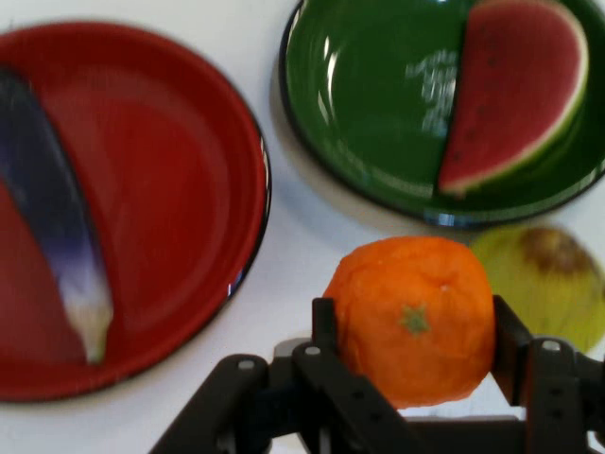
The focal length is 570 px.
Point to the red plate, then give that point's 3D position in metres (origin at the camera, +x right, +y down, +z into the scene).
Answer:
[181, 188], at (-0.078, -0.024, 0.364)

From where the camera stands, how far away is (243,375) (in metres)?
0.13

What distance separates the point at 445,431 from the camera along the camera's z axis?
0.360 ft

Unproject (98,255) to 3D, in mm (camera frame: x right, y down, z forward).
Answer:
(-116, 17, 326)

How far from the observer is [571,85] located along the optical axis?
13.05 inches

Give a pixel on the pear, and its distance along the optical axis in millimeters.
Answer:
[548,284], 307 millimeters

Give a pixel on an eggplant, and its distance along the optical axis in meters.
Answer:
[52, 227], 0.323 meters

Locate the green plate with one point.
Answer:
[368,113]

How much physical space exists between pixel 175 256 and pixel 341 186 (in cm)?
11.1

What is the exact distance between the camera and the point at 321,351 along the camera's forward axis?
0.433 ft

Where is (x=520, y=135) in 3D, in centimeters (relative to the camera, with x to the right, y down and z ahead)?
(12.7, -5.3, 33.6)

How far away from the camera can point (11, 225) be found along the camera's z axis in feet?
1.16

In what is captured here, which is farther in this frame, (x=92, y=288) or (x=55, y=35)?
(x=55, y=35)

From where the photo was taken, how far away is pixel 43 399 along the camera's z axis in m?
0.29

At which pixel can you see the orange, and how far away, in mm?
(412, 317), 157 mm

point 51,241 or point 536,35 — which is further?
point 536,35

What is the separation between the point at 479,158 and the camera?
0.34m

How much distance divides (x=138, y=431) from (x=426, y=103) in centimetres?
27.0

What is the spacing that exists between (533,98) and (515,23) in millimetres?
63

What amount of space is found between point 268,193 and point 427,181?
0.10m

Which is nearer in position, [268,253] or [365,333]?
[365,333]

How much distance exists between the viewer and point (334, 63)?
397 millimetres
